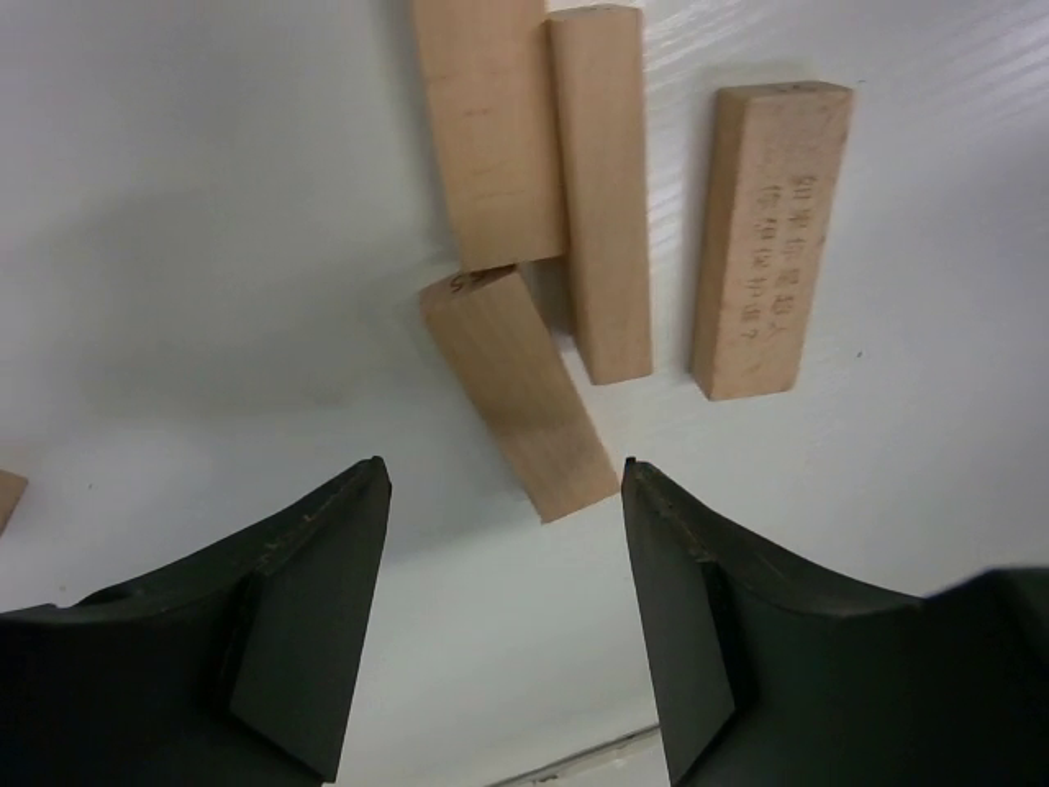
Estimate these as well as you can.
Input: So how long's the printed block at 772,238 (m)? Tell me briefly.
Output: Approximately 0.075 m.
Input: Compared to 0.04 m, is the tilted block at 515,394 wider? Answer yes or no.
Output: No
Input: For this image, determine the depth of the printed block at 772,238. Measure in m. Answer in a sentence.
Output: It's about 0.146 m away.
Input: the printed block at 772,238 how wide
Measure in m. Tell me briefly.
Output: Close to 0.028 m.
